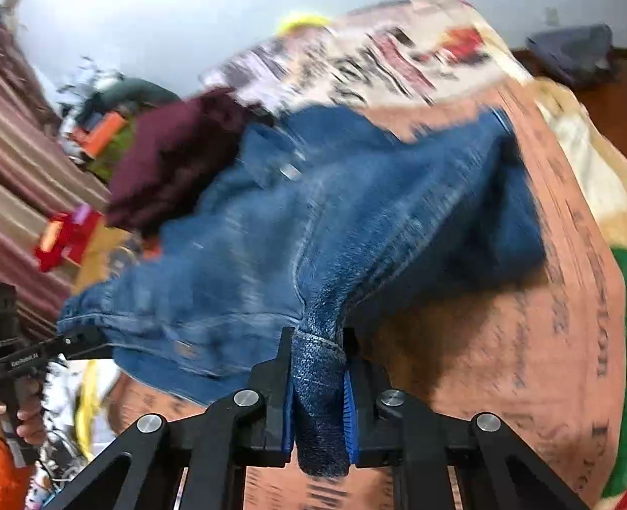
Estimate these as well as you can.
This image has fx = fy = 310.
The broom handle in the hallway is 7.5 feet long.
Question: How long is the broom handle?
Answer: 7.5 feet

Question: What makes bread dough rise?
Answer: Yeast

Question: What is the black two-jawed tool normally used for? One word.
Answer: Gripping

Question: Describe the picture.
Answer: A black gripper holds part of a blue denim garment over an orange printed blanket, with piles of clothes and a curtain nearby.

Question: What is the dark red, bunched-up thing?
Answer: A folded maroon cloth or garment

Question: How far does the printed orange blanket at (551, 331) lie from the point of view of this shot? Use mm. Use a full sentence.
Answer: The printed orange blanket at (551, 331) appears at a camera distance of 129 mm.

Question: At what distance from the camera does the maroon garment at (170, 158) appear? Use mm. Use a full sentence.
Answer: Along the camera's viewing axis, the maroon garment at (170, 158) is 390 mm out.

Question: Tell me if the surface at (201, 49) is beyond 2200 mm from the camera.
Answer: nope

